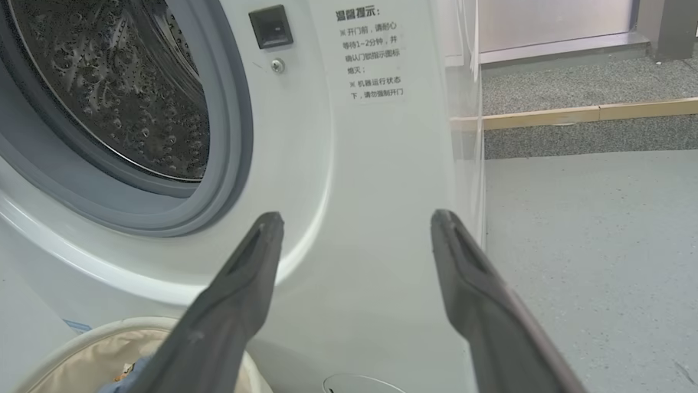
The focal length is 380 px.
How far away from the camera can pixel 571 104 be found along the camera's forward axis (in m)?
0.745

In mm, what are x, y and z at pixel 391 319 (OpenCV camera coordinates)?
(33, 99, 310)

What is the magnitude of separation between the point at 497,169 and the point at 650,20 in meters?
0.511

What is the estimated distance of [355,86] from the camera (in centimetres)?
19.6

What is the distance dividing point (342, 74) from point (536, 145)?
2.337 feet

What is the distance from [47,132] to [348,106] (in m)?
0.370

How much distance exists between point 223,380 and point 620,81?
3.170 ft

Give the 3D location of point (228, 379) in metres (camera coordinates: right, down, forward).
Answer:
(-0.023, 0.035, 0.074)

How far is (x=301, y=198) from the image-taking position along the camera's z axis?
282 millimetres

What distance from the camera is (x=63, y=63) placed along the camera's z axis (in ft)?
1.414

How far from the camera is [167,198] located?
1.223 ft

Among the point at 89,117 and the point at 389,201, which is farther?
the point at 89,117

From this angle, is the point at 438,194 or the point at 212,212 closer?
the point at 438,194

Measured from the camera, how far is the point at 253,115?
9.98 inches

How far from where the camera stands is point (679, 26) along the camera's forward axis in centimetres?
77.2

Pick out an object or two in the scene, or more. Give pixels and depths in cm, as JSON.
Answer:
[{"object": "white front-loading washing machine", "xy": [358, 200], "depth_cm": 24.3}]

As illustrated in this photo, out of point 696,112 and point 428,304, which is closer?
point 428,304

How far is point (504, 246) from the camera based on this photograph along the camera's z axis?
0.638 metres
